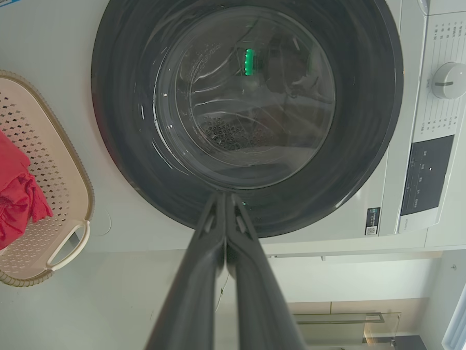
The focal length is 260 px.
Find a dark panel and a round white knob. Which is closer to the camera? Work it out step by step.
Dark panel: pixel (426, 176), depth ≈ 41.5 cm
Round white knob: pixel (451, 80), depth ≈ 34.4 cm
Comparison: 34.4 < 41.5
Closer: round white knob
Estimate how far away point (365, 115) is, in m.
0.38
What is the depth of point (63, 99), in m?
0.42
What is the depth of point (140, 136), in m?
0.42
